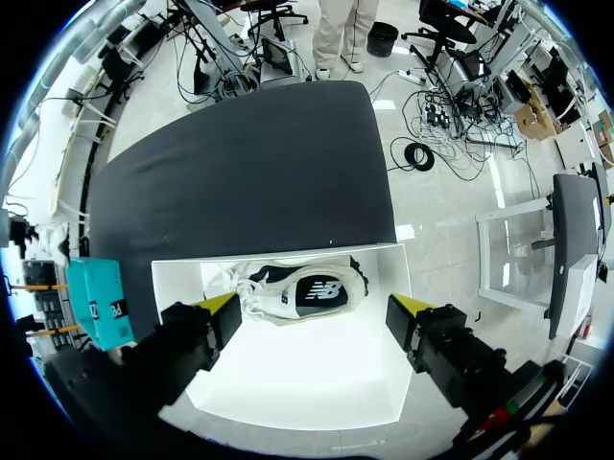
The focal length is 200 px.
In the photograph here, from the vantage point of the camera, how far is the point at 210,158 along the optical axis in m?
0.408

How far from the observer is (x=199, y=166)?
16.14 inches

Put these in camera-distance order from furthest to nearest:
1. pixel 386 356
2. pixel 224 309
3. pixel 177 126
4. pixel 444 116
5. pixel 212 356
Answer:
pixel 444 116 → pixel 177 126 → pixel 386 356 → pixel 224 309 → pixel 212 356

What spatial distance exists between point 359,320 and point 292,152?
35.2cm

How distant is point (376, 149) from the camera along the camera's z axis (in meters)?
0.371

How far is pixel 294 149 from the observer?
38.8cm

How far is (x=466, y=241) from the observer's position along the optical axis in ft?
3.386

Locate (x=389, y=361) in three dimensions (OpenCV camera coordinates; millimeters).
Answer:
(140, 256, 289)

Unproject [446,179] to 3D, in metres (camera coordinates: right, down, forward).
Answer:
(0.853, -0.282, 1.079)

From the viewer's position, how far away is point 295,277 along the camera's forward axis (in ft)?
0.900

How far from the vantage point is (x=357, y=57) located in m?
1.153

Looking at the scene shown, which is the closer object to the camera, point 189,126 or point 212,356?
point 212,356

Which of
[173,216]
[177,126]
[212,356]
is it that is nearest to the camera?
[212,356]

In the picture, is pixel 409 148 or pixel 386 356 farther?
pixel 409 148

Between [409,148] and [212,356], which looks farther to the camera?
[409,148]

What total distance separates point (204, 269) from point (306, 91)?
0.463m

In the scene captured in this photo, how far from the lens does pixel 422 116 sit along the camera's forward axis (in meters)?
1.124

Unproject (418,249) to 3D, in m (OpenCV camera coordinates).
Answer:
(0.612, 0.154, 1.065)

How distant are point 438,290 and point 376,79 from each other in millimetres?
1549

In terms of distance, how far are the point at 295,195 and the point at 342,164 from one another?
0.354 feet

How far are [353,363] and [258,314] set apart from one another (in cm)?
22.7

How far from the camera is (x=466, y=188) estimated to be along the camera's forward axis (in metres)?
1.058

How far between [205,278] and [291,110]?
0.413 meters
